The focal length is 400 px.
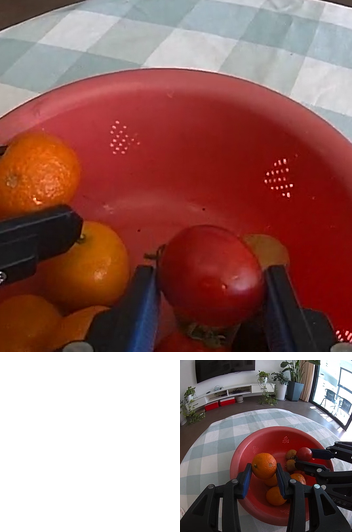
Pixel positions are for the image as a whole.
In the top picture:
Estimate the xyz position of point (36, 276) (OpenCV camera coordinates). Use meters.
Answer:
(-0.061, 0.043, 0.164)

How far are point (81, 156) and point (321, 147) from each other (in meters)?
0.114

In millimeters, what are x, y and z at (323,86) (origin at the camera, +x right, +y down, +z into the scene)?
(101, -62, 258)

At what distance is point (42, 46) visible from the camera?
317 mm

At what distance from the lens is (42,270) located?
0.523 feet

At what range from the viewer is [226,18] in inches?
12.57

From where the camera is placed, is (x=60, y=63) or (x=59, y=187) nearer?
(x=59, y=187)

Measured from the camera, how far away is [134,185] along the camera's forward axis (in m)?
0.206

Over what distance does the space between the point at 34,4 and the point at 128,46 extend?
4.630 feet

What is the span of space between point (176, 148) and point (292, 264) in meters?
0.078

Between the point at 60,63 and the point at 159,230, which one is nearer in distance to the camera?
the point at 159,230

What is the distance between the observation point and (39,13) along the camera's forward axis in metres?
1.411

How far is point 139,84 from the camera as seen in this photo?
187 mm

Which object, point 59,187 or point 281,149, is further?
point 281,149

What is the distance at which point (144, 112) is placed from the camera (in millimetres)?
191

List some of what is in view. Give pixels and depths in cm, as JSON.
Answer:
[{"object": "red tomato", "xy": [212, 275], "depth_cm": 10.7}, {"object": "red perforated plastic bowl", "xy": [337, 180], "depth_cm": 14.7}]

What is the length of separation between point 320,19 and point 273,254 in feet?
0.783

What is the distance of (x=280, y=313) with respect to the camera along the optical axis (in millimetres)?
91
